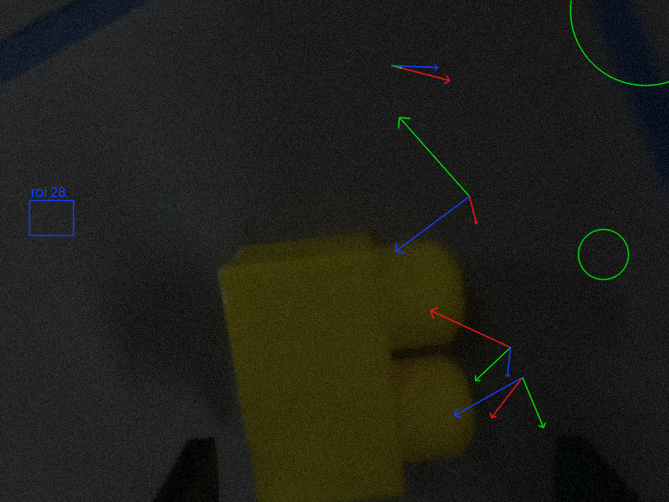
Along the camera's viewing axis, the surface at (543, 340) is 16.2 centimeters out.
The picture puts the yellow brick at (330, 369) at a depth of 13.4 centimeters.
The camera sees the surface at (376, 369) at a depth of 13.4 centimeters.
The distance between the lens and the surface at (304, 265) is 13.0 centimeters.
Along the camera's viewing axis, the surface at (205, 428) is 17.1 centimeters out.
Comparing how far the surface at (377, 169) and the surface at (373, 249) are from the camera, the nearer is the surface at (373, 249).
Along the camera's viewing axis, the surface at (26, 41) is 15.2 centimeters out.
